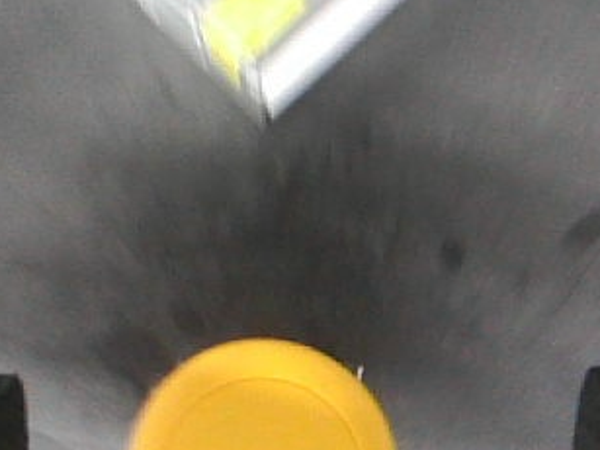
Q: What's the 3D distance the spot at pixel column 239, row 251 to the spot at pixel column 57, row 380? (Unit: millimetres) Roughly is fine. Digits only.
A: 48
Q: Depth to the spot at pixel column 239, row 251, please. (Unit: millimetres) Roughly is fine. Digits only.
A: 216
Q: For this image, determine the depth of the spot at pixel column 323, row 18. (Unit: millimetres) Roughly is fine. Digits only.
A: 209
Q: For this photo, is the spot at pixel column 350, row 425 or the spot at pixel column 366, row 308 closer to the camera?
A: spot at pixel column 350, row 425
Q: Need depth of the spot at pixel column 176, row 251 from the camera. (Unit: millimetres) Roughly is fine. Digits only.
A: 216
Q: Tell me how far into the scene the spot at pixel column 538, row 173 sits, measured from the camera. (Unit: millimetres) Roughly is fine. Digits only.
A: 221
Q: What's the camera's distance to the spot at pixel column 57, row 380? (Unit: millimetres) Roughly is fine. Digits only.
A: 211
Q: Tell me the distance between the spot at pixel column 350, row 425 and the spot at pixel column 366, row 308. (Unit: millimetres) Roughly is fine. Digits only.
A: 78
